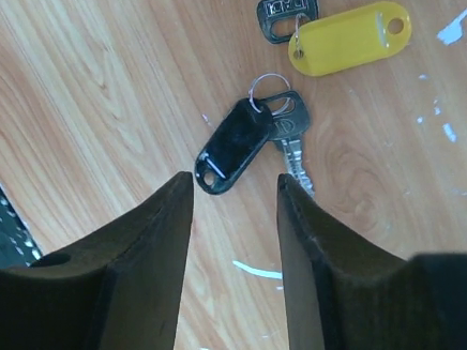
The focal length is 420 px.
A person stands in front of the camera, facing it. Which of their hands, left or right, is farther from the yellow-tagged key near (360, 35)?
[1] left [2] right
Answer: 2
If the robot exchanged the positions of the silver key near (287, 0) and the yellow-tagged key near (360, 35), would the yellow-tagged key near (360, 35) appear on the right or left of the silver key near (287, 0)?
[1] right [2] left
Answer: 2
